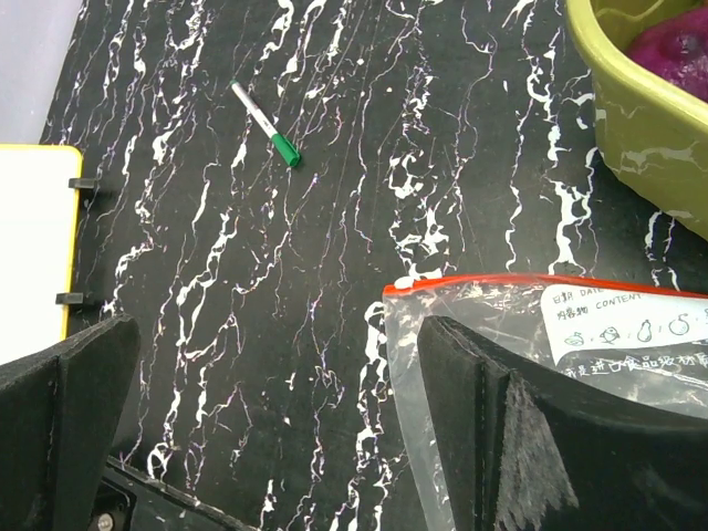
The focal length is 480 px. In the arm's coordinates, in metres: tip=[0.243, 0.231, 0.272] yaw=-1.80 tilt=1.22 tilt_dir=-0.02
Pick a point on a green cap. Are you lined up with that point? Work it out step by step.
Green cap: pixel (288, 152)
Going straight down, the gripper lands at: (455, 373)
Offset right in the image: about -0.133 m
Offset up in the image: about 0.214 m
Image right, in the arm's axes = (cos(yaw), sin(yaw)) = (cos(-1.80), sin(-1.80)) = (-0.227, -0.974)
Image up, in the arm's axes = (-sin(yaw), cos(yaw)) = (0.974, -0.227)
Move = offset right * image right + offset up * image up = -0.133 * (-0.227, -0.974) + 0.214 * (0.974, -0.227) = (0.239, 0.081) m
Goal = tip + move = (0.243, 0.231) + (0.239, 0.081) = (0.482, 0.312) m
Length of the move = sqrt(0.239^2 + 0.081^2) = 0.252 m
Lined up (within 0.02 m)? 0.252 >= 0.02, so no
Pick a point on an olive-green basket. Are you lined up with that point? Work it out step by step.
Olive-green basket: pixel (688, 154)
Going straight down, the gripper lands at: (455, 373)
Offset right in the image: about 0.138 m
Offset up in the image: about 0.081 m
Image right, in the arm's axes = (cos(yaw), sin(yaw)) = (cos(-1.80), sin(-1.80)) = (-0.227, -0.974)
Image up, in the arm's axes = (-sin(yaw), cos(yaw)) = (0.974, -0.227)
Move = offset right * image right + offset up * image up = 0.138 * (-0.227, -0.974) + 0.081 * (0.974, -0.227) = (0.048, -0.153) m
Goal = tip + move = (0.243, 0.231) + (0.048, -0.153) = (0.291, 0.078) m
Length of the move = sqrt(0.048^2 + (-0.153)^2) = 0.160 m
Lined up (within 0.02 m)? 0.160 >= 0.02, so no
